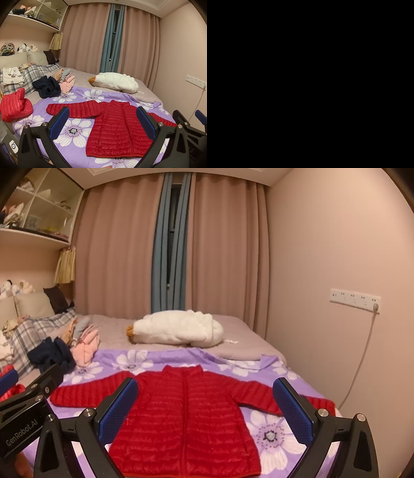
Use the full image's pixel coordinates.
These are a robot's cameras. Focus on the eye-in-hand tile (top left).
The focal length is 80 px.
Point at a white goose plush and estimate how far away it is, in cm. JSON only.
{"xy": [115, 82], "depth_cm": 86.9}
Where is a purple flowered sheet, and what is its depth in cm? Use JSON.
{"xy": [77, 94], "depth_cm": 81.0}
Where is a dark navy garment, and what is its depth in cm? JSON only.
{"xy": [48, 86], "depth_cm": 61.8}
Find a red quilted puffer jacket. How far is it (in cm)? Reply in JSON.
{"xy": [116, 126], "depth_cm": 42.5}
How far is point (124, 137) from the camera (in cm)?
33.7
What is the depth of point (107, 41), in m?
1.37
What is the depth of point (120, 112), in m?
0.58
